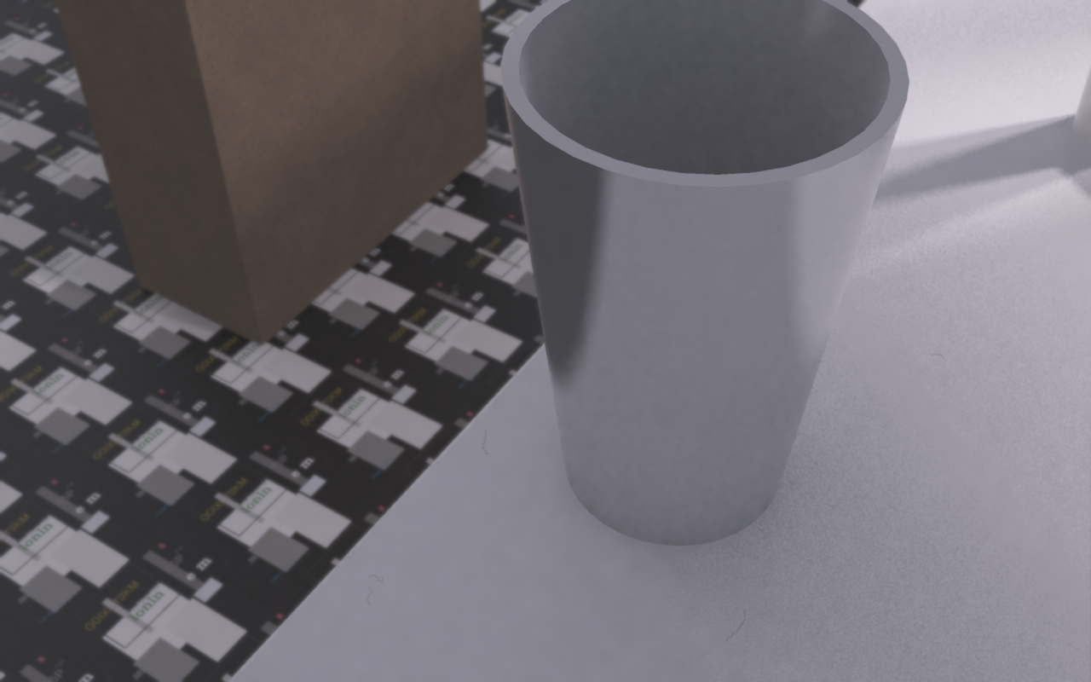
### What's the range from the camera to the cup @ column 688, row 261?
0.21 m

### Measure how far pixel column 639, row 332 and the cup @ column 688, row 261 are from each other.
0.02 m

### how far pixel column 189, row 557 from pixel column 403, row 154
0.62 m

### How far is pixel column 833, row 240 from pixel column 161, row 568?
1.32 m

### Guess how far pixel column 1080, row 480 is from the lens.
0.28 m

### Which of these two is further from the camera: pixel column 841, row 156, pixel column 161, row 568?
Pixel column 161, row 568

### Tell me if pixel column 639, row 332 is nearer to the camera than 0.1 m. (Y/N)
N

